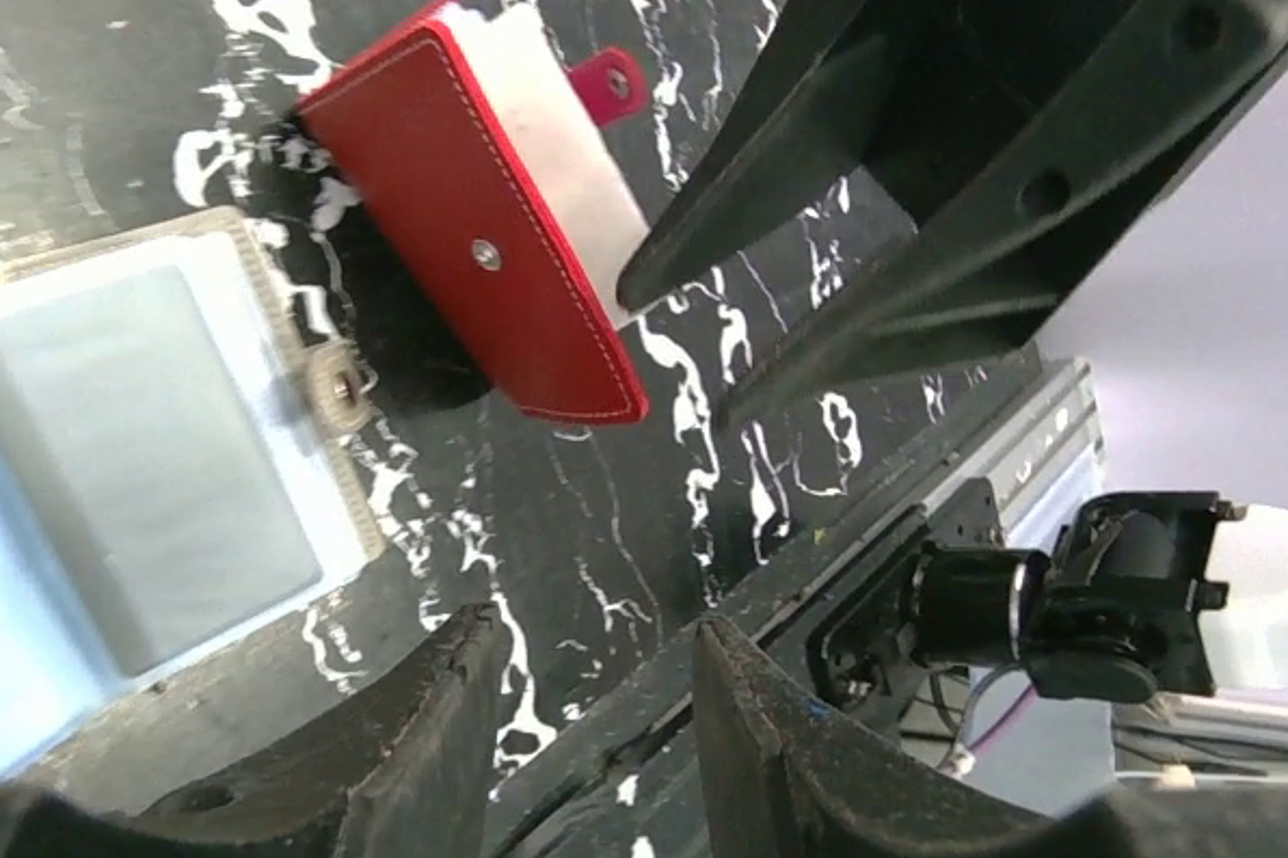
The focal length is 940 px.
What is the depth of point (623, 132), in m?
0.35
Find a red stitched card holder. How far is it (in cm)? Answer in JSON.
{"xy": [454, 122], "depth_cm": 22.7}
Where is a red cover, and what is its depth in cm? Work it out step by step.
Position in the image: (398, 115)
Edge pixels: (363, 52), (568, 420)
Span in pixels = sqrt((568 - 363)^2 + (420 - 52)^2) = 421 px
Real span: about 11.2 cm
Depth = focal length * real span / span in pixels = 940 * 11.2 / 421 = 25.0 cm
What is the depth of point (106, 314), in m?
0.21
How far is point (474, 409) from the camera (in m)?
0.31
